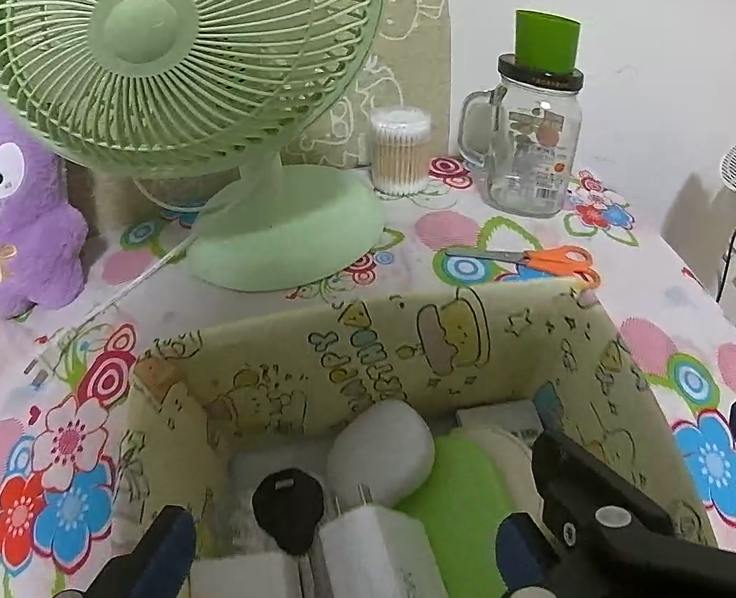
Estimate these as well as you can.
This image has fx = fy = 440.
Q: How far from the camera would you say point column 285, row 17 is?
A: 17.1 centimeters
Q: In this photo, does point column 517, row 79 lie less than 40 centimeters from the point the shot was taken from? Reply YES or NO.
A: YES
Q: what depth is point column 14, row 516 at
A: 20.0 centimeters
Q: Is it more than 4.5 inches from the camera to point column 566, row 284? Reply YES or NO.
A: YES
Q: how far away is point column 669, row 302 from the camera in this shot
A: 31.5 centimeters
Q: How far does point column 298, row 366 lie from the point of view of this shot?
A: 18.3 centimeters
